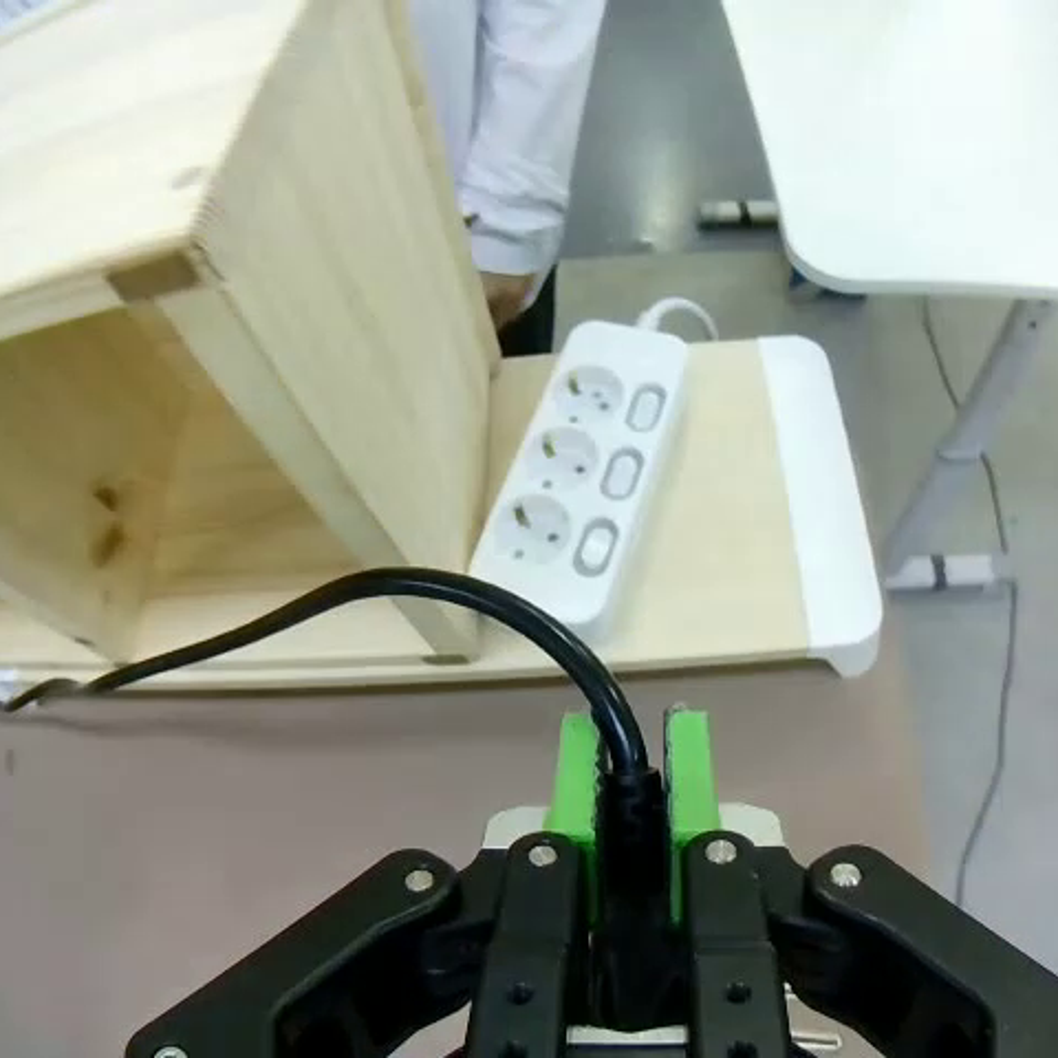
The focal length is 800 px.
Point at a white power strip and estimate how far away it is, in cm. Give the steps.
Location: (583, 468)
Endpoints: (519, 448), (650, 496)
Size in the image = sqrt((650 - 519)^2 + (496 - 448)^2) = 140 px
Real size: about 7.4 cm
Depth = focal length * real size / size in the image = 800 * 7.4 / 140 = 42.3 cm
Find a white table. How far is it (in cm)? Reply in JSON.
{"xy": [1012, 131], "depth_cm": 67.9}
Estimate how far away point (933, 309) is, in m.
1.701
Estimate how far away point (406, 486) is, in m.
0.291
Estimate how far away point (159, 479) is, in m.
0.424
